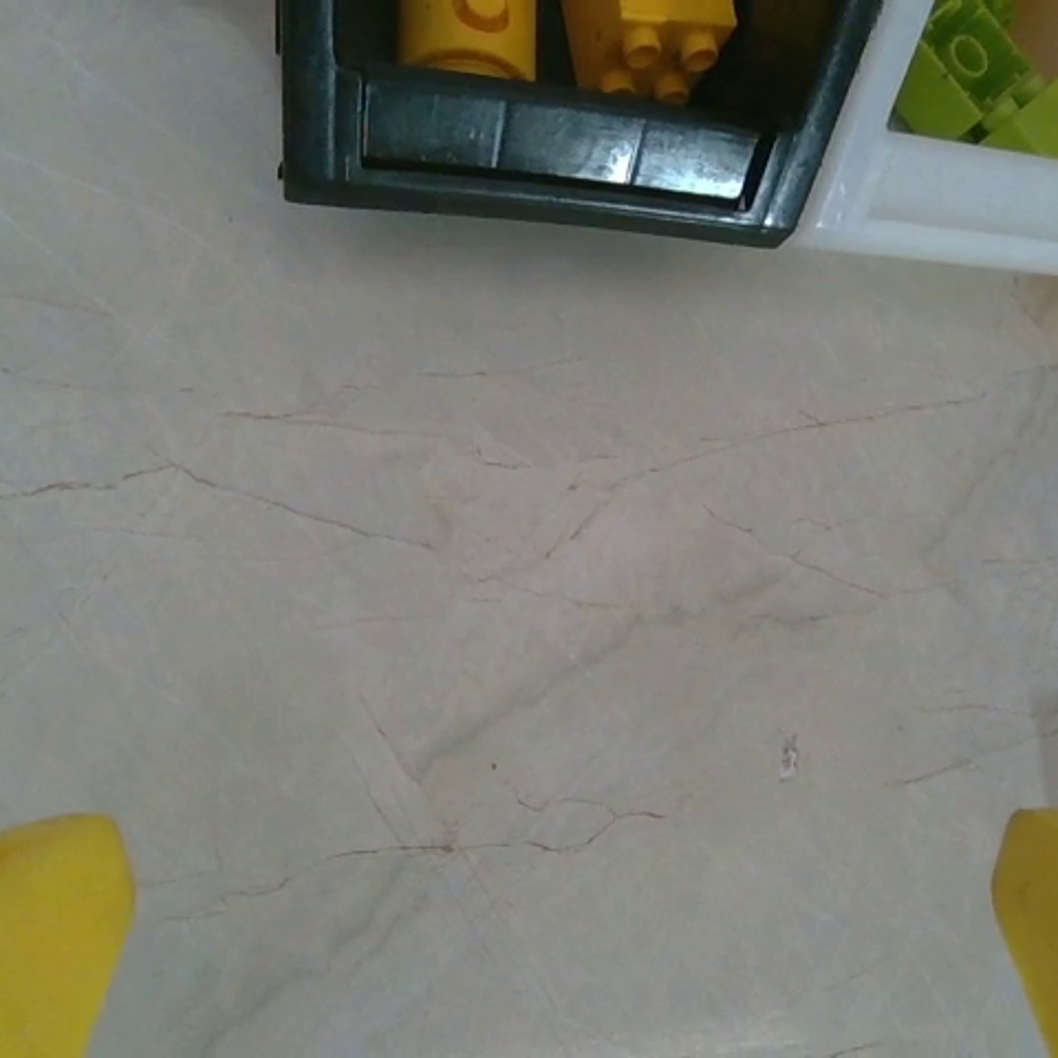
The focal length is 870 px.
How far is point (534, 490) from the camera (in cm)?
21.2
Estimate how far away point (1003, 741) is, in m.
0.24
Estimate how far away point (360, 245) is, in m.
0.21
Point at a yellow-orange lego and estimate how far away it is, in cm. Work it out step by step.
Position in the image: (633, 45)
Opposite edges: (571, 51), (719, 51)
Apparent size = 719 - 571 = 148 px
Physical size: about 3.8 cm
Distance = focal length * physical size / apparent size = 870 * 3.8 / 148 = 22.3 cm
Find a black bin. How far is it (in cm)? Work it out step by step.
Position in the image: (382, 133)
Opposite edges: (283, 123), (834, 123)
Apparent size = 834 - 283 = 551 px
Physical size: about 11.8 cm
Distance = focal length * physical size / apparent size = 870 * 11.8 / 551 = 18.6 cm
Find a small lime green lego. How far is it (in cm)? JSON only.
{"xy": [970, 89], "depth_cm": 25.6}
